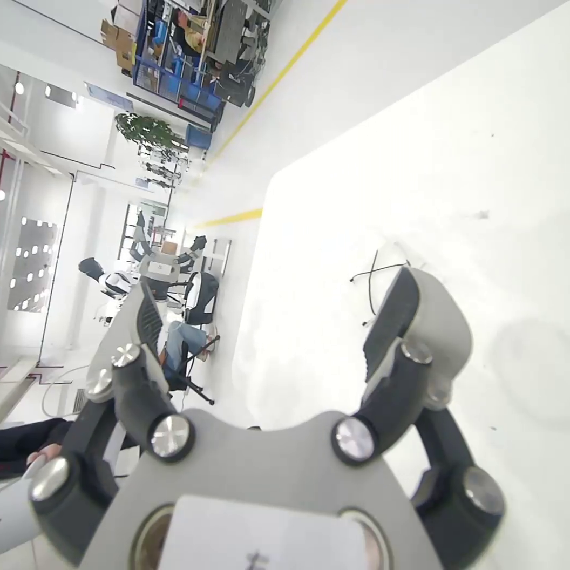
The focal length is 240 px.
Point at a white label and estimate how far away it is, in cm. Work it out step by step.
Position in the image: (209, 533)
Edges: (168, 532), (362, 532)
Size in pixels = 362 − 168 = 194 px
Physical size ≈ 3.5 cm
Distance = focal length × physical size ÷ size in pixels = 240 × 3.5 ÷ 194 = 4.3 cm
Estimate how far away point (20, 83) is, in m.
4.921
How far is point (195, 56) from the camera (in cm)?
376.0
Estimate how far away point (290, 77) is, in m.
2.342
